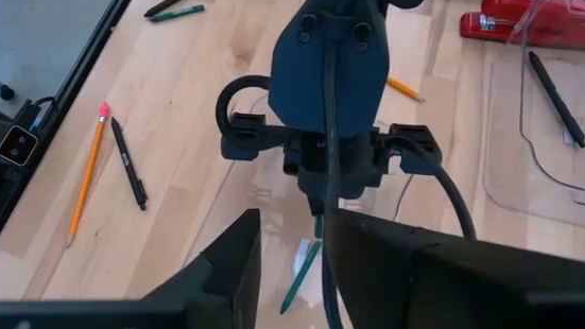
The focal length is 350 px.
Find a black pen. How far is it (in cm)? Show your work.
Location: (573, 127)
Edge pixels: (529, 53), (584, 146)
Span in the image = √((584 − 529)² + (146 − 53)²) = 108 px
Physical span ≈ 14.3 cm
Distance = focal length × physical span ÷ span in the image = 350 × 14.3 ÷ 108 = 46.3 cm
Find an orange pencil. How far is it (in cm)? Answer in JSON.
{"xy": [103, 115], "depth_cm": 47.9}
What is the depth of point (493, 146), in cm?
43.3
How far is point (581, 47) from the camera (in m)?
0.468
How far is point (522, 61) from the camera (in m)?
0.473
